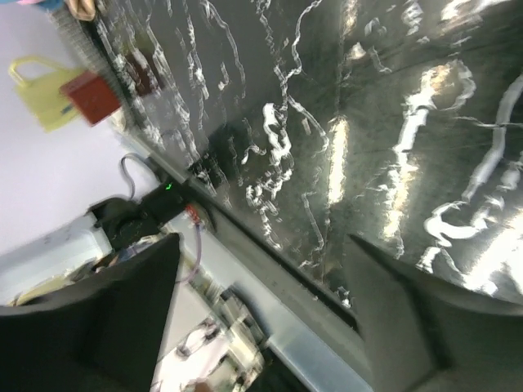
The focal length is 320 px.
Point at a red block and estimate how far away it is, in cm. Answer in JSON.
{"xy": [87, 90], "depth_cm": 46.0}
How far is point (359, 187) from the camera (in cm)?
20.1
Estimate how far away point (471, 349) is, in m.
0.060
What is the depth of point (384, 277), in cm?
10.3
